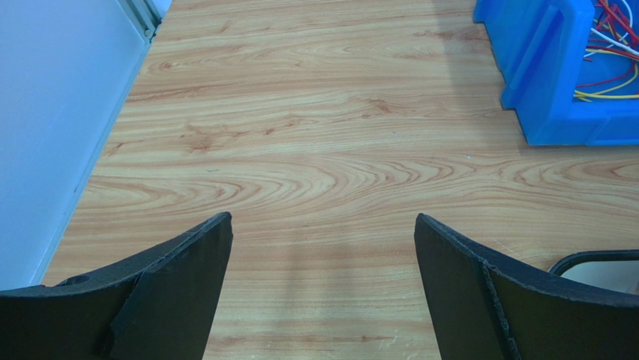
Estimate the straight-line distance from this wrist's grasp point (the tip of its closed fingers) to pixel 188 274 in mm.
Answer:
64

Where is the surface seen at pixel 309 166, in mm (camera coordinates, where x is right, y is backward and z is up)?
(-14, -295, 15)

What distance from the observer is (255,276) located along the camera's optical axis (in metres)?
0.247

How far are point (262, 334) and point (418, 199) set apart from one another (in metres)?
0.158

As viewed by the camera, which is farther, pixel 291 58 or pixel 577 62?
pixel 291 58

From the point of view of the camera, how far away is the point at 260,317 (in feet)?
0.760

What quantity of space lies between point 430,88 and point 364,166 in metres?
0.117

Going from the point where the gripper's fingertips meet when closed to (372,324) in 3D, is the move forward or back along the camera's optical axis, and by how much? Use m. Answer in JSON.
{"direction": "forward", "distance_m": 0.072}

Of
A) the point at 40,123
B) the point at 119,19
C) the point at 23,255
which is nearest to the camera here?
the point at 23,255

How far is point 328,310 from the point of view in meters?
0.229

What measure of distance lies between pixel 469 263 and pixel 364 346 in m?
0.150

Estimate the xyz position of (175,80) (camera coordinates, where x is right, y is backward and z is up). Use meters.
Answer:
(-0.176, -0.380, 0.121)

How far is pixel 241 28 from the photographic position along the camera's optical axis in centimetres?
42.1

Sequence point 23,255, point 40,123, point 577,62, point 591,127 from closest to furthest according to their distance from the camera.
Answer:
1. point 577,62
2. point 591,127
3. point 23,255
4. point 40,123

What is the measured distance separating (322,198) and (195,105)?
0.188 metres

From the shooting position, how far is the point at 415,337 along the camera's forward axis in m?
0.214

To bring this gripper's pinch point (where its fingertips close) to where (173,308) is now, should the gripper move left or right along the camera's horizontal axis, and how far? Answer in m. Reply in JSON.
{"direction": "left", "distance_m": 0.042}

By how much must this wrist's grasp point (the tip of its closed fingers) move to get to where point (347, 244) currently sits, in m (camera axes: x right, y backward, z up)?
(0.019, -0.104, -0.030)

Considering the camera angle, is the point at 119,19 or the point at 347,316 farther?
the point at 119,19

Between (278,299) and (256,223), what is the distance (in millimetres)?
66

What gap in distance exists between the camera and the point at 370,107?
32.5 centimetres

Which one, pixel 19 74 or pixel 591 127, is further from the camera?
pixel 19 74

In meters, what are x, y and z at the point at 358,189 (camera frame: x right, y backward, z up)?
(0.029, -0.278, -0.006)

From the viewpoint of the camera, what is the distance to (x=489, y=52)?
34.8 cm

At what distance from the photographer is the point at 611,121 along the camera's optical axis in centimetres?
22.8

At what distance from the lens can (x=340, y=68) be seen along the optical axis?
360mm

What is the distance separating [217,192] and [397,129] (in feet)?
0.581
